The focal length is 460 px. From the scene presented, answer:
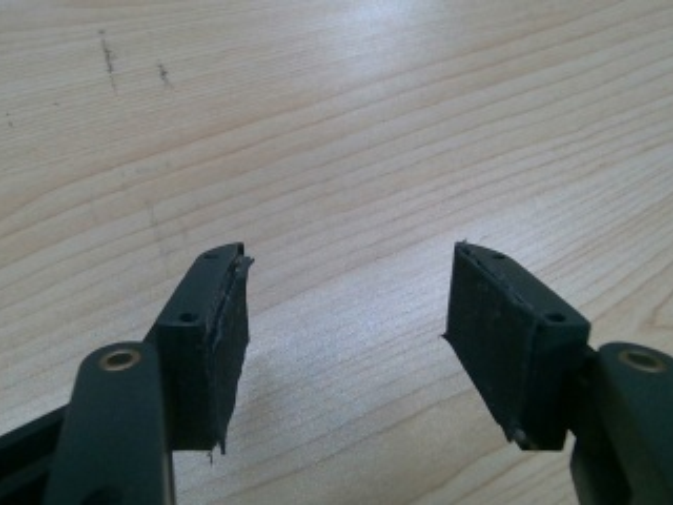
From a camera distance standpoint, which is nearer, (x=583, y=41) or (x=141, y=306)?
(x=141, y=306)

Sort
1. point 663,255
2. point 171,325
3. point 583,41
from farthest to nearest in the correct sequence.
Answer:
point 583,41, point 663,255, point 171,325

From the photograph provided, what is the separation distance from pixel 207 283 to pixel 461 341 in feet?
0.181

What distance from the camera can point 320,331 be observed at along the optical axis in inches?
5.62

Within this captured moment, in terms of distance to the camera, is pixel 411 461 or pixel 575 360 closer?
pixel 575 360

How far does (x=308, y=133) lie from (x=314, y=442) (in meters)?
0.113

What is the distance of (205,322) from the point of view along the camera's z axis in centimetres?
7.0

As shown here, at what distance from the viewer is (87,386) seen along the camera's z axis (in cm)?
6.0

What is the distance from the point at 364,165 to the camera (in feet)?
0.574

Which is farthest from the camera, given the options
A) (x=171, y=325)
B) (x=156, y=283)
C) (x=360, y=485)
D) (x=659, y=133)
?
(x=659, y=133)

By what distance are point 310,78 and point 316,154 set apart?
0.041 m

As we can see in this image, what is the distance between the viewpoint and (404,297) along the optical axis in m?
0.151

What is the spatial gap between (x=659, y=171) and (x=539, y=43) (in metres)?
0.079

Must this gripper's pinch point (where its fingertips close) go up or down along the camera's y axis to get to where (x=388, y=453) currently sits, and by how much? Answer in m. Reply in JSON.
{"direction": "down", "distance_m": 0.048}

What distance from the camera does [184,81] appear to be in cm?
18.8

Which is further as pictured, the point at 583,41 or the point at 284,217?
the point at 583,41

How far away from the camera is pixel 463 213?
169 millimetres

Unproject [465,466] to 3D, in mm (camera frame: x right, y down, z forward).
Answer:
(35, 59, 129)

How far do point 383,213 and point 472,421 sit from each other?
0.073 meters

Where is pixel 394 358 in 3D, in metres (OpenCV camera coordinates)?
(0.017, 0.032, 0.141)

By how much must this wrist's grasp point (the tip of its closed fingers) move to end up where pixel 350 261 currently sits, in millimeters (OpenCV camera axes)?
(4, -4, 41)

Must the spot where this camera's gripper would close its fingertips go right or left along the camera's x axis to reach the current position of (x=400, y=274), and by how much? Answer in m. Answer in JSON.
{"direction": "right", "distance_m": 0.020}

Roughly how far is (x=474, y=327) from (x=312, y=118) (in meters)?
0.119

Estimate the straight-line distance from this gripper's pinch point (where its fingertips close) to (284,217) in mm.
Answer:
54

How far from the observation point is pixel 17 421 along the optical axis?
4.77 inches

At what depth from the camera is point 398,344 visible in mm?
143

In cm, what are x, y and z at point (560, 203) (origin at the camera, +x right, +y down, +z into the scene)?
(8.2, -1.8, 17.5)
